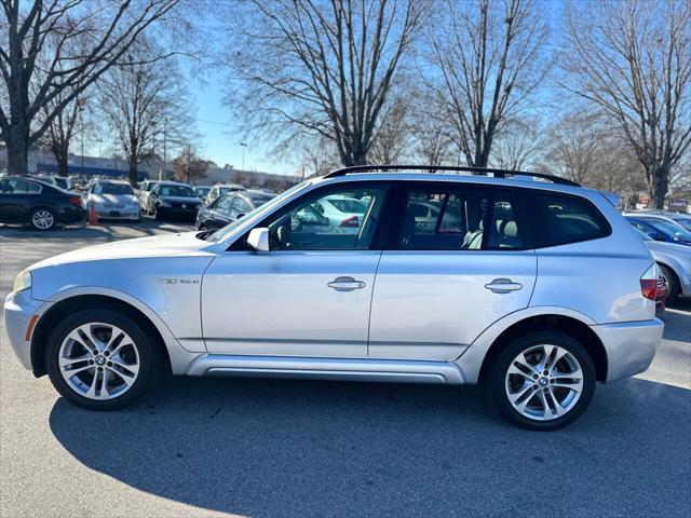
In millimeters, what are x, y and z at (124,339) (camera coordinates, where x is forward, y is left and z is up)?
(3314, 1550, -565)

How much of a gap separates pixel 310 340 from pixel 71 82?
22.1 m

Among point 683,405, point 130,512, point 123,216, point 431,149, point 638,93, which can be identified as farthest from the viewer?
point 431,149

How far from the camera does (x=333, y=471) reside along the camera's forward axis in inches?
111

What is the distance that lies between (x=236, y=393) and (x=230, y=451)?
857mm

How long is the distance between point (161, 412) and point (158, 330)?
2.00 ft

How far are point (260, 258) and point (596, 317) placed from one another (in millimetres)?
2384

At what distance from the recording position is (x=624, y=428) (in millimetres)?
3516

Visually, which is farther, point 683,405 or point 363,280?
point 683,405

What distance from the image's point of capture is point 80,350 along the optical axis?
342 cm

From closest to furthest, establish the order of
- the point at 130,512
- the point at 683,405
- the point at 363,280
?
the point at 130,512 < the point at 363,280 < the point at 683,405

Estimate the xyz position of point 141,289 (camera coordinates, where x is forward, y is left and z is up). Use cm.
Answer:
(325, 140, -21)

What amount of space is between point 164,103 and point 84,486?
158 ft

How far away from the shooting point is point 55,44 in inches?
837

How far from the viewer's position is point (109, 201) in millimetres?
17578

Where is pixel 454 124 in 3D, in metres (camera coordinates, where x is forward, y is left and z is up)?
(25.27, -5.81, 7.19)

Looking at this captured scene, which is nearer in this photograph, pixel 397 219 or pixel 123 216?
pixel 397 219

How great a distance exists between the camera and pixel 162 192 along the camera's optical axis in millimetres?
20594

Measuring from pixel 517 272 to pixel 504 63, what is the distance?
21.7 metres

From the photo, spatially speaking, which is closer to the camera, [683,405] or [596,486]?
[596,486]

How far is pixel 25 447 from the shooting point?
2.89 meters

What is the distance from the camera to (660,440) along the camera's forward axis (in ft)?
11.0

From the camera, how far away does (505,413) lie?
3410mm
